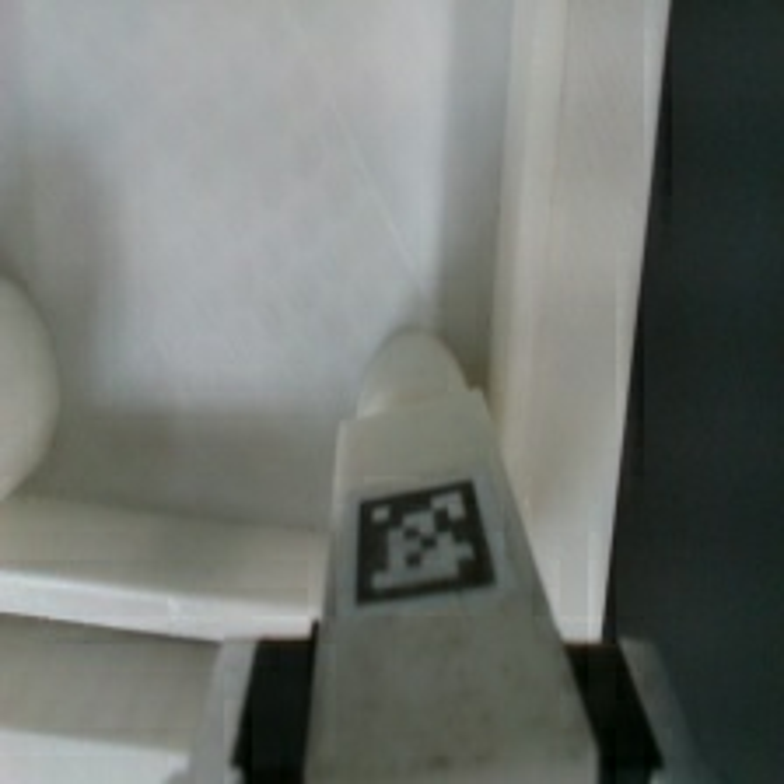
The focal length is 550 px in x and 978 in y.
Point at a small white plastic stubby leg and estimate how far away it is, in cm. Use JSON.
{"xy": [411, 365], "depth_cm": 13.9}
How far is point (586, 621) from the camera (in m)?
0.133
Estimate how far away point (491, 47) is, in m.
0.138
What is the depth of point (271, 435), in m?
0.154
